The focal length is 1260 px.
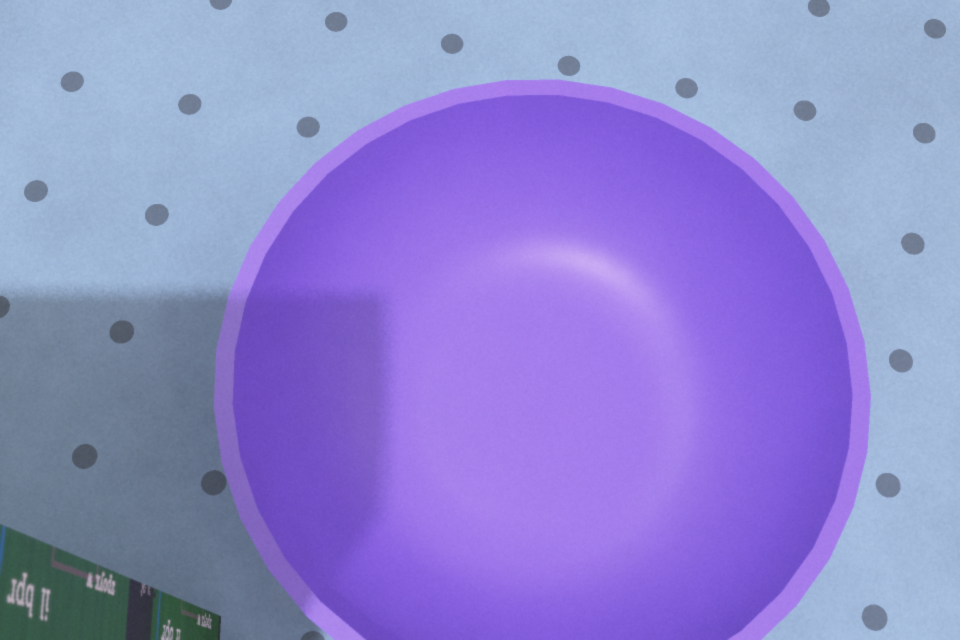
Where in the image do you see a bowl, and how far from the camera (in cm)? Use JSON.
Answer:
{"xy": [541, 378], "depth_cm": 23.2}

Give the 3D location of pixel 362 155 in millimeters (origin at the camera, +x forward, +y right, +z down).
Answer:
(218, -20, -28)

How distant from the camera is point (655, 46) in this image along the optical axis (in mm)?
258

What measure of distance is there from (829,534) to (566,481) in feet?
0.160

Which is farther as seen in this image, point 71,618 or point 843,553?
point 843,553

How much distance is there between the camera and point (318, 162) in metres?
0.215

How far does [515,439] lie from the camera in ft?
0.750

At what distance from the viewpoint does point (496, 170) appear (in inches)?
9.11

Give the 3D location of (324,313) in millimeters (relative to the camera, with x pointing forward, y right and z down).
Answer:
(225, -28, -1)

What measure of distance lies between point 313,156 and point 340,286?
0.115ft

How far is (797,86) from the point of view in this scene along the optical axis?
25.6 centimetres

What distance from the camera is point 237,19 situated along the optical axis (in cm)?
25.8

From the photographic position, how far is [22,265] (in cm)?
24.1

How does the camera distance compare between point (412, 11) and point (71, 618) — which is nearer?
point (71, 618)

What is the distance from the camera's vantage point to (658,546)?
221mm

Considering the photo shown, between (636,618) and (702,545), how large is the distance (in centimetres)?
1.8
